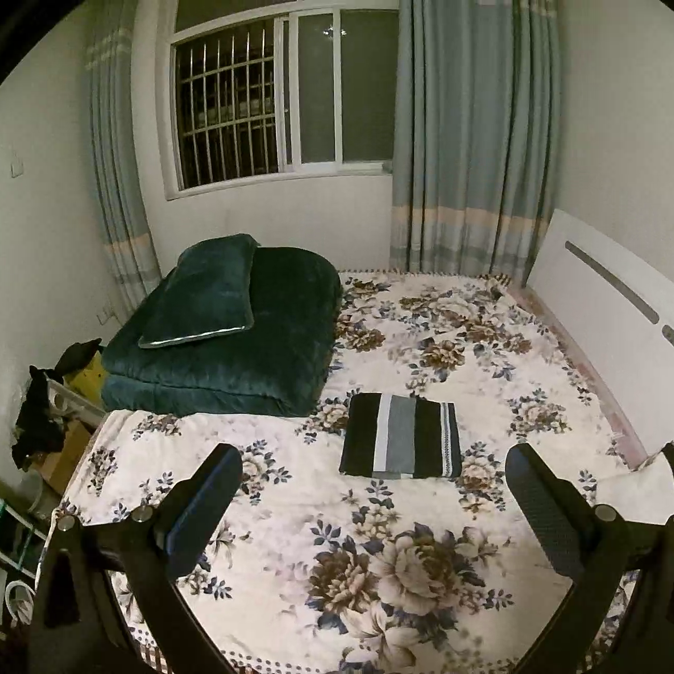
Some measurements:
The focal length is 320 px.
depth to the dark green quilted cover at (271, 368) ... 0.848 metres.
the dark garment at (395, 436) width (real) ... 0.293 metres.
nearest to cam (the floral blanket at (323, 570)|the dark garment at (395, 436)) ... The floral blanket.
